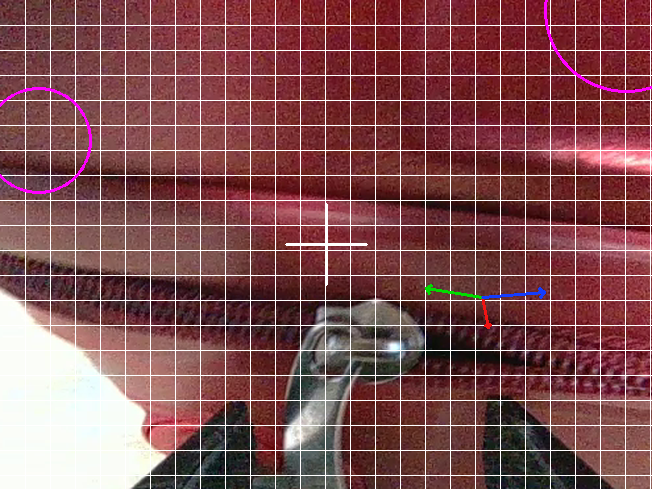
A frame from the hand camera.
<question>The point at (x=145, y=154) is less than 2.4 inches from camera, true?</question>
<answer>no</answer>
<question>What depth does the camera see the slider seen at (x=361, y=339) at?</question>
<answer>3.5 inches</answer>
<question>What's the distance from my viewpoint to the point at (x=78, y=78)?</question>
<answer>3.5 inches</answer>
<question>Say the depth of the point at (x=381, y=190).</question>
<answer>3.1 inches</answer>
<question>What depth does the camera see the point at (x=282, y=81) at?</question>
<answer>3.2 inches</answer>
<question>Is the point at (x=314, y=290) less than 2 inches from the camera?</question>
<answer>no</answer>
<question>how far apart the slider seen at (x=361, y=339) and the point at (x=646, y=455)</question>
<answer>2.9 inches</answer>
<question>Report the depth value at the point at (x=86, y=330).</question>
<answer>4.3 inches</answer>
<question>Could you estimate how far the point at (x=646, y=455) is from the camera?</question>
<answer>4.3 inches</answer>
